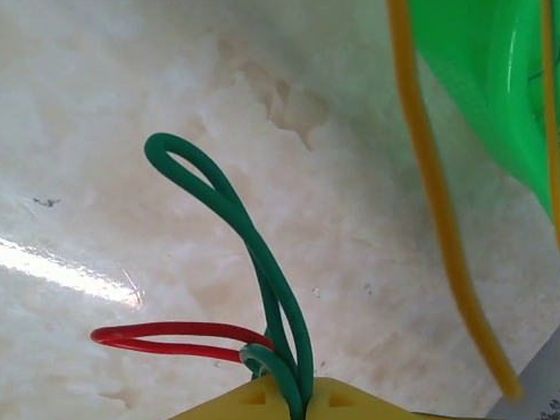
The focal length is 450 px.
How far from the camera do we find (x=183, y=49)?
19.4cm

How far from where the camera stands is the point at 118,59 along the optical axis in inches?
7.21

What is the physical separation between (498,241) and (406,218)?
0.474 feet

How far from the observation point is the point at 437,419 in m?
0.52

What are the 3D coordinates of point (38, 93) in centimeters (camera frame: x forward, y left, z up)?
(17.4, 9.2, 4.4)

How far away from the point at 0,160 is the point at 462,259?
0.35 meters

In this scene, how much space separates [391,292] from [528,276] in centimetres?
22.8

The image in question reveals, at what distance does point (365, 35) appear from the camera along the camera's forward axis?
0.24 metres

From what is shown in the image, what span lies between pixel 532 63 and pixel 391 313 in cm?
21.6

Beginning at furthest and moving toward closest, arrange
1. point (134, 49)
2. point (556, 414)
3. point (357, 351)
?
point (556, 414) > point (357, 351) > point (134, 49)

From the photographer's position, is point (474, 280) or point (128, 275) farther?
point (474, 280)

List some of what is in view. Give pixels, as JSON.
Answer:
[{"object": "yellow cable", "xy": [431, 176]}, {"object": "green basket", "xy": [528, 95]}, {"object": "green cable", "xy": [227, 206]}]

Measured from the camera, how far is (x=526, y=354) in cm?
59.7

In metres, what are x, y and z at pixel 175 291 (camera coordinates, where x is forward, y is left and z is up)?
(0.245, 0.057, -0.045)

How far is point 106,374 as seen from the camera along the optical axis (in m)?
0.24

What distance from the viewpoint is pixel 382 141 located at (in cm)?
27.7

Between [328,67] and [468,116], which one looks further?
[468,116]

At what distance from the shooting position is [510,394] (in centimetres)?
63.9
